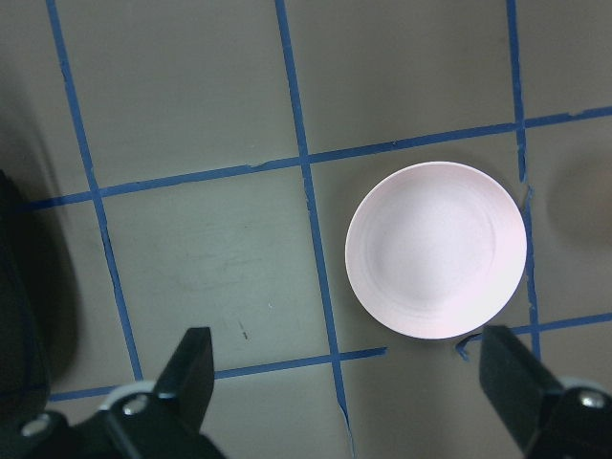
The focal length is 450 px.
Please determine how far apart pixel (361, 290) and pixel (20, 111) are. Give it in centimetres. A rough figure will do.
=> 42
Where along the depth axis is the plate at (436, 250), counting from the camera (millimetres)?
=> 505
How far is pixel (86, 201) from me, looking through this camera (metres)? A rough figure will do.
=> 0.50
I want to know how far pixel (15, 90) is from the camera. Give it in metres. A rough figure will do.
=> 0.48
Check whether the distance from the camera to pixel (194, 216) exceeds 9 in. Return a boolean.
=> True
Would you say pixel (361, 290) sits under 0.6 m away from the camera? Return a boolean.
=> True
